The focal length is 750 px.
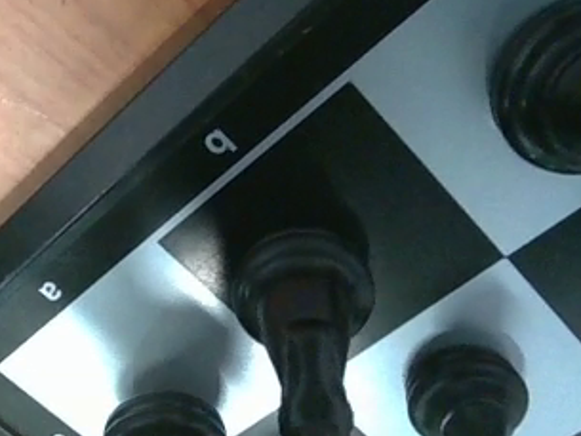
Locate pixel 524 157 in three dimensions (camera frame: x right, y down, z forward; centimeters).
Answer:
(2.5, -0.7, 8.8)

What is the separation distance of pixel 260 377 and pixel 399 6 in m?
0.053

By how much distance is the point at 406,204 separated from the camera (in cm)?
9.6

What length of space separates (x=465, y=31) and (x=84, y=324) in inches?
2.40

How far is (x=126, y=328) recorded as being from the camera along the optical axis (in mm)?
102

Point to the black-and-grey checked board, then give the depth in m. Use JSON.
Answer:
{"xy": [326, 48], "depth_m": 0.086}

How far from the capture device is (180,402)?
0.343 feet

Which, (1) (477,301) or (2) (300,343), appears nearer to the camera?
(2) (300,343)

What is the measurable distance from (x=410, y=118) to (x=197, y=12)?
0.102 ft

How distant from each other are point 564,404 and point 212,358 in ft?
0.164

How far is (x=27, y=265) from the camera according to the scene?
0.316ft

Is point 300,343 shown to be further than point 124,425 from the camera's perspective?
No

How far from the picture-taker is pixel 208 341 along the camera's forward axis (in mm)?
103

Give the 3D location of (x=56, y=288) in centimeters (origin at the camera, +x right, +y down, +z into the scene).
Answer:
(-3.2, 1.0, 9.8)

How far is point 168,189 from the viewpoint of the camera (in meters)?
0.093

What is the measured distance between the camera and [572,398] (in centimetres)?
11.1

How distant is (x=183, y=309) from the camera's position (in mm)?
101
